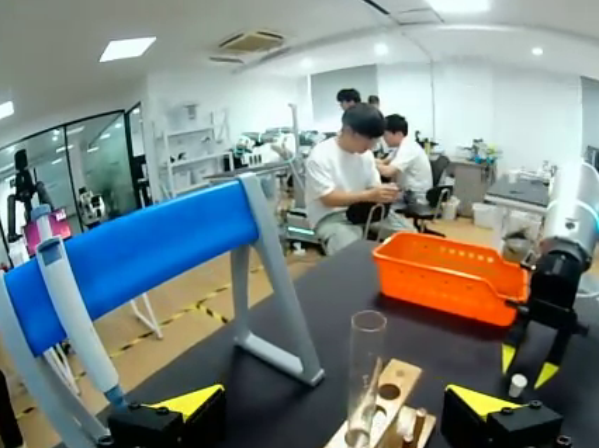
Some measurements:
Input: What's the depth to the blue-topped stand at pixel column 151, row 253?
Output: 24.2 cm.
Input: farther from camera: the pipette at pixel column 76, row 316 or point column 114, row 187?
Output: Point column 114, row 187.
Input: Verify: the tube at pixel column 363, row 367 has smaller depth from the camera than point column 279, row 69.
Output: Yes.
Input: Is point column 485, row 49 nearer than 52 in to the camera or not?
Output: No.
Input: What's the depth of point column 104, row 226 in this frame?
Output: 21.7 cm.
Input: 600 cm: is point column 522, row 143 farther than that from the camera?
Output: No.
